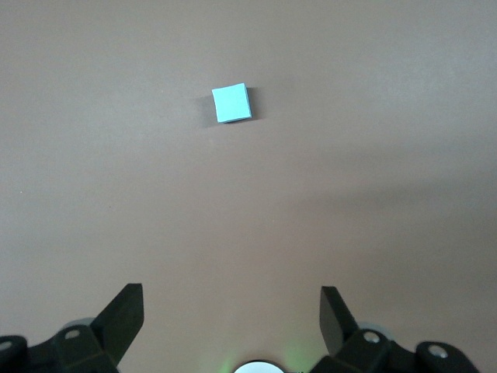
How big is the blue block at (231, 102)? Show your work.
Real size ~ 5.9 cm
Edge pixels: (228, 86), (235, 120)
Apparent size = sqrt((235 - 228)**2 + (120 - 86)**2) = 35 px
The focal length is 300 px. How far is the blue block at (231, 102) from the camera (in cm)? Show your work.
Depth = focal length * real size / apparent size = 300 * 5.9 / 35 = 50.6 cm
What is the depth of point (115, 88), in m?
0.60
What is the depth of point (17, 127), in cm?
62.1
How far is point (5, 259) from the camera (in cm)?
68.2
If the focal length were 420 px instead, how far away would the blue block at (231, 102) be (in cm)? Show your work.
Depth = focal length * real size / apparent size = 420 * 5.9 / 35 = 70.8 cm
